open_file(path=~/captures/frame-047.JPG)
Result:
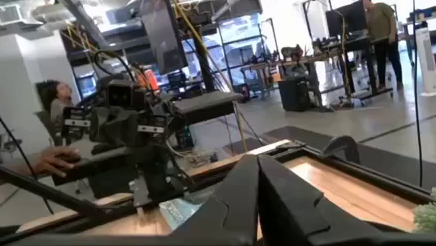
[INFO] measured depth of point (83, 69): 522 cm
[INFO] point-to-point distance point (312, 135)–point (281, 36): 240 cm
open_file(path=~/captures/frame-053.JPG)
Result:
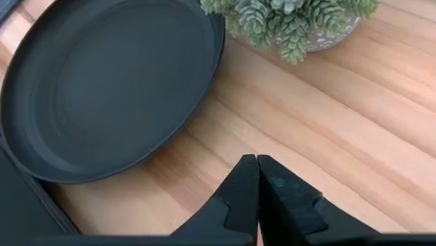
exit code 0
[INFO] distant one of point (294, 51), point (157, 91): point (157, 91)
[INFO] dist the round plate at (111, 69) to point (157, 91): 7 cm
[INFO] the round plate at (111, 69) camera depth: 34 cm
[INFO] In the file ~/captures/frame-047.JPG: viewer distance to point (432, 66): 425 cm
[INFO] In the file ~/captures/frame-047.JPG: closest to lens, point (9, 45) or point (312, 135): point (312, 135)
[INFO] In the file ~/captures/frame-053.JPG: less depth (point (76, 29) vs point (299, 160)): point (299, 160)
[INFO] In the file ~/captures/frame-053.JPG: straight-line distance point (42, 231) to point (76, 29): 22 cm
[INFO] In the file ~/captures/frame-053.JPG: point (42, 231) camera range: 30 cm
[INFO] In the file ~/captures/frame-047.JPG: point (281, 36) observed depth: 555 cm
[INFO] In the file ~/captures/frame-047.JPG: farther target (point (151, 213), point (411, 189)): point (151, 213)
